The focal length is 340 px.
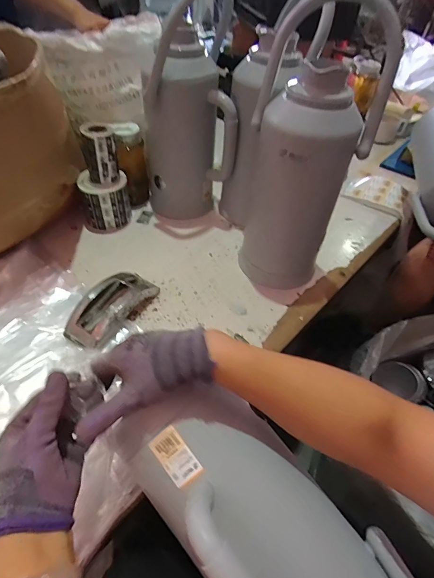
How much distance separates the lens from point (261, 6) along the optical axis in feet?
3.797

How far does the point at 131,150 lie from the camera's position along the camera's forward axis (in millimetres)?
816

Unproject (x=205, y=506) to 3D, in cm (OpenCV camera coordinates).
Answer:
(-1.1, 19.4, 30.2)

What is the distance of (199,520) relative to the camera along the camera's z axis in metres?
0.292

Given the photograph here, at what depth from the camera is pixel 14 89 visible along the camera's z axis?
1.586 feet

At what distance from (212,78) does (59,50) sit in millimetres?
335

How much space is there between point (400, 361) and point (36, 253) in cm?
93.3

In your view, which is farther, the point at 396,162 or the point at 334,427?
the point at 396,162

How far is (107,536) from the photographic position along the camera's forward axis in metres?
0.422

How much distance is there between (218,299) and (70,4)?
851 mm

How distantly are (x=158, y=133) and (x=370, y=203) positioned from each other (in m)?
0.609

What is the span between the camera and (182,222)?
2.831 ft

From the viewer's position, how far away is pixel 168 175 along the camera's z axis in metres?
0.796

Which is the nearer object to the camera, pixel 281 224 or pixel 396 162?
pixel 281 224

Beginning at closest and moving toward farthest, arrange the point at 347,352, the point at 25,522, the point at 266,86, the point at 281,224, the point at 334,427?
the point at 25,522, the point at 334,427, the point at 266,86, the point at 281,224, the point at 347,352

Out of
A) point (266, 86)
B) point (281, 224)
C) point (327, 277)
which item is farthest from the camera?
point (327, 277)

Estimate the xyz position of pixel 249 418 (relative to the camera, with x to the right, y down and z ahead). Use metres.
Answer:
(0.037, 0.145, 0.382)

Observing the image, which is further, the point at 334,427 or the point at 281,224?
the point at 281,224

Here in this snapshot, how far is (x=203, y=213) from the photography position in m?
0.892

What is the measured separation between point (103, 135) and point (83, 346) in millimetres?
425

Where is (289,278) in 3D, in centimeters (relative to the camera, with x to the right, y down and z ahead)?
(15.0, -2.2, 70.4)

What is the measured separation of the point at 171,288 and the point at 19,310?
28.0 centimetres

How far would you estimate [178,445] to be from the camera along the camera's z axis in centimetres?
34.8
